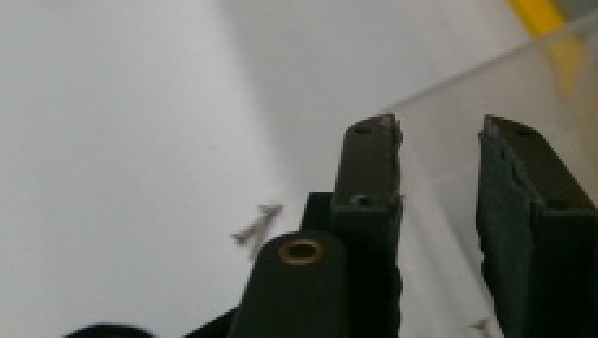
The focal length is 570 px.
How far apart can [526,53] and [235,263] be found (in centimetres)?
15.8

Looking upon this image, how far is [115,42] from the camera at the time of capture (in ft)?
1.001

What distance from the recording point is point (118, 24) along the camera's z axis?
30.9 cm

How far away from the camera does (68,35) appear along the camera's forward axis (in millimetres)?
315

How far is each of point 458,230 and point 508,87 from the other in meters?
0.086

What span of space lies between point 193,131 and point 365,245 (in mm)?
213

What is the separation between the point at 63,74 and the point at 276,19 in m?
0.115

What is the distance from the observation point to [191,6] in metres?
0.301

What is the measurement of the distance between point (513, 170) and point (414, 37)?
0.195 m

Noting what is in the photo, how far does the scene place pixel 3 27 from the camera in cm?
32.8

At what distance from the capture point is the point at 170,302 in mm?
256

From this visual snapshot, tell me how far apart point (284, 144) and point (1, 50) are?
17.2cm

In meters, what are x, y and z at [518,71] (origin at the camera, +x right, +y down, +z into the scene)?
(0.062, -0.027, 0.151)

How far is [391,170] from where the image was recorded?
0.271 feet

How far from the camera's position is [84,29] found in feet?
1.028

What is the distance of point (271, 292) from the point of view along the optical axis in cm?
6.5

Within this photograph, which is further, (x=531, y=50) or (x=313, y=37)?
(x=313, y=37)

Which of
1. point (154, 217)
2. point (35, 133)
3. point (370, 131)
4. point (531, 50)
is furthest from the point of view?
point (35, 133)

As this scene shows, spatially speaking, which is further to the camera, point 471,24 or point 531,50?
point 471,24

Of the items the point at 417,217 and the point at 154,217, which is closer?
the point at 417,217

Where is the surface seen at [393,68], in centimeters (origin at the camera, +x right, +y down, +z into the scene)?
(4.5, -4.7, 25.9)

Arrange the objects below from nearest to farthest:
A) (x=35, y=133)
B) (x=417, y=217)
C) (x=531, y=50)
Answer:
(x=531, y=50)
(x=417, y=217)
(x=35, y=133)

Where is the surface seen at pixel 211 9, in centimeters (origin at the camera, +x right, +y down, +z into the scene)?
(-4.4, -8.3, 29.6)
